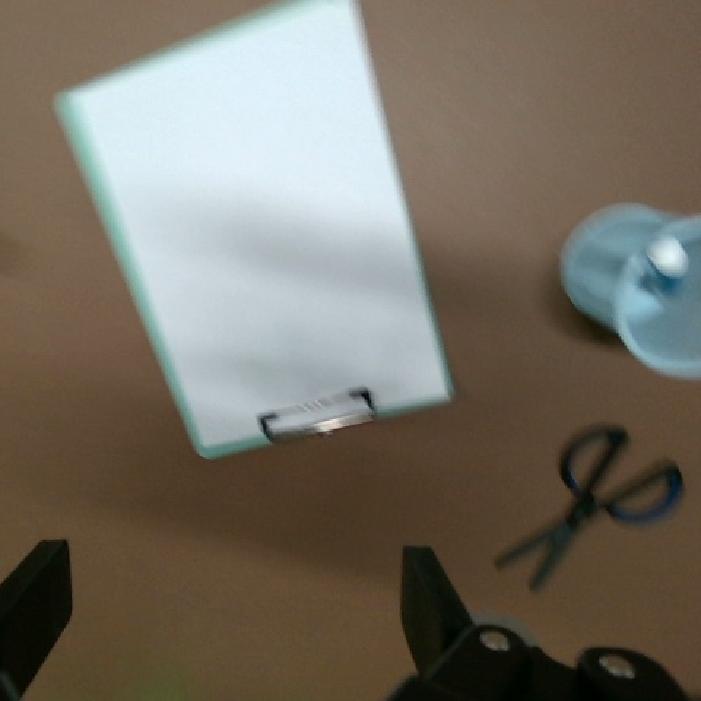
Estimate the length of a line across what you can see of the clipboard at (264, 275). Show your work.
Real span ≈ 31.0 cm
Edge pixels: (201, 36), (306, 434)
Span in pixels = √((306 - 201)² + (434 - 36)²) = 412 px
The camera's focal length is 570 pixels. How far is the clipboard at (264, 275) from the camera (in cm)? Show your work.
Distance = focal length × real span / span in pixels = 570 × 31.0 / 412 = 42.9 cm
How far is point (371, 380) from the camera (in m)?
0.454
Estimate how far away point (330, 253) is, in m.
0.428
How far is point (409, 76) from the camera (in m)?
0.387
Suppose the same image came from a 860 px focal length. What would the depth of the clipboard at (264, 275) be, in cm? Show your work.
Distance = focal length × real span / span in pixels = 860 × 31.0 / 412 = 64.7 cm
